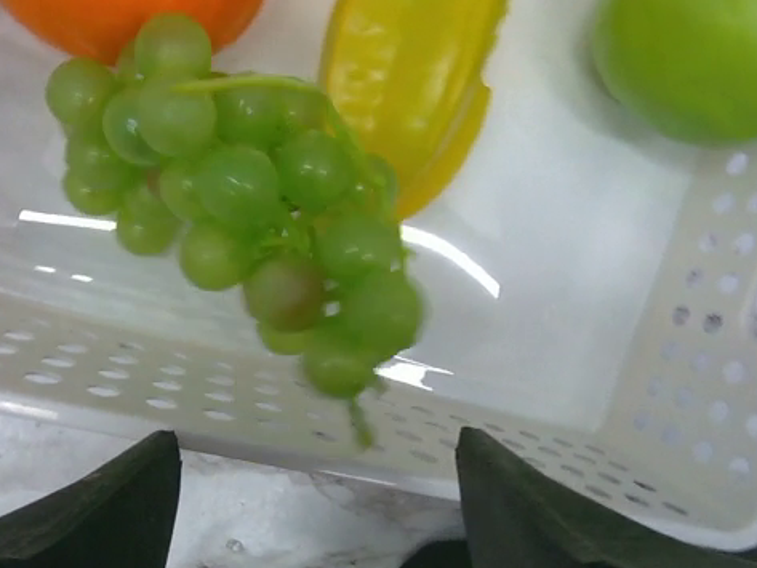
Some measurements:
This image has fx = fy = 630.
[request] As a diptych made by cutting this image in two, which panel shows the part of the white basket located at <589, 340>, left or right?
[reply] right
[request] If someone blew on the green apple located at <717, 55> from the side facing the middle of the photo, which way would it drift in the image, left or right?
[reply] right
